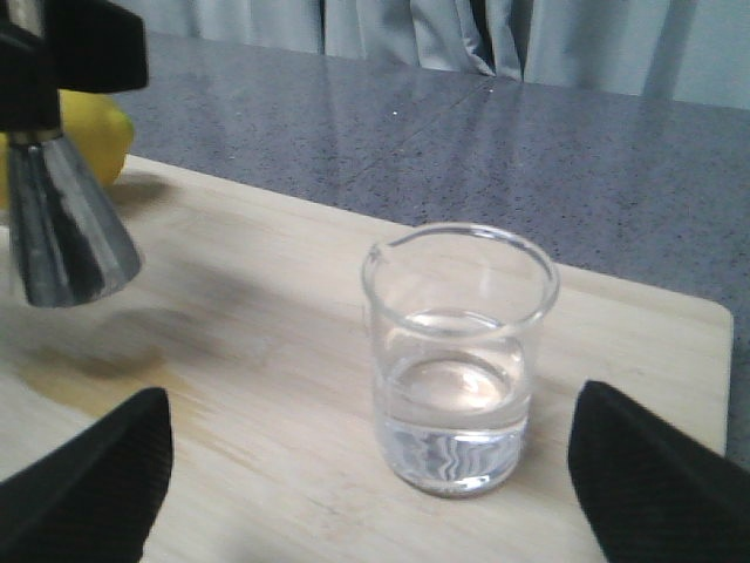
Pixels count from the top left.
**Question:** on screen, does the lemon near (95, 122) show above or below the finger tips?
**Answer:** above

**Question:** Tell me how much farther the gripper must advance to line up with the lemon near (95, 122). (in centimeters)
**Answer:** 18.4cm

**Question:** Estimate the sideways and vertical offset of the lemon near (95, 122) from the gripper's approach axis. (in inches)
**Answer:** 5.2in to the left, 1.6in up

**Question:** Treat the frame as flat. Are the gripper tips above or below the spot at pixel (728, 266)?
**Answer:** below

